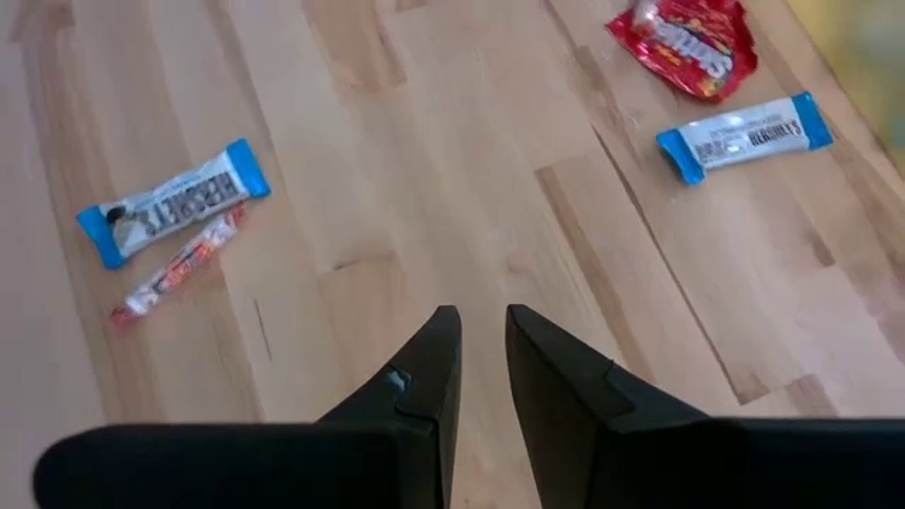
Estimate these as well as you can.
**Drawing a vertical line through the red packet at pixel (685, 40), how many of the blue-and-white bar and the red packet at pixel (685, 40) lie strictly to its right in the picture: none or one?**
none

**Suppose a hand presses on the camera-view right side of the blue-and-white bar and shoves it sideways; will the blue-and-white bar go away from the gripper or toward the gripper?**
away from the gripper

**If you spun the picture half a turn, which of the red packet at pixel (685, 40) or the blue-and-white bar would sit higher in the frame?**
the blue-and-white bar

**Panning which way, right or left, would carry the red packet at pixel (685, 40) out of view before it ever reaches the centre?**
left

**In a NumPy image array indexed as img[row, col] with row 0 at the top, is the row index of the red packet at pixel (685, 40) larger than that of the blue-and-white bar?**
no

